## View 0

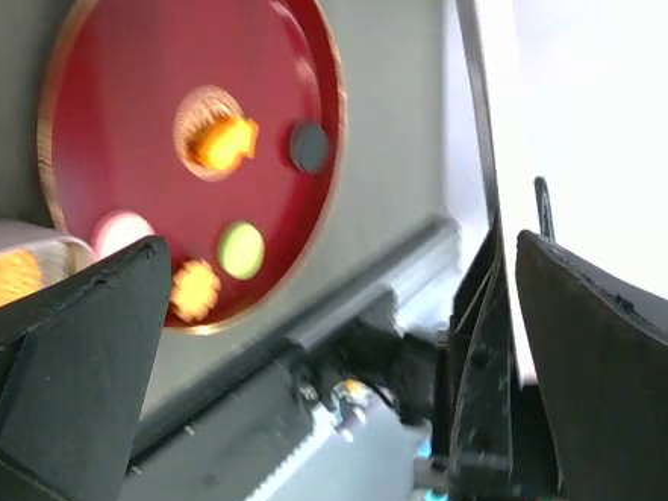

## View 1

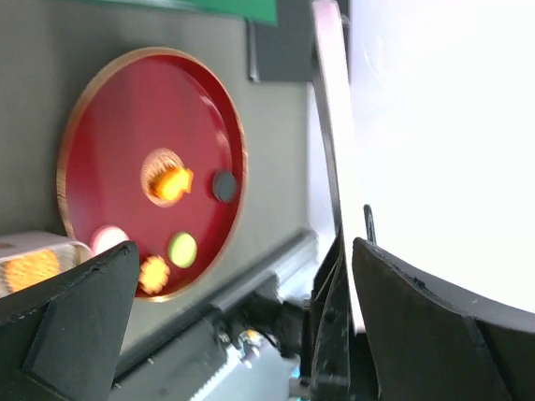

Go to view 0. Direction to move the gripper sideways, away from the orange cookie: right.
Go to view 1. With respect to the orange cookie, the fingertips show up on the right side of the frame.
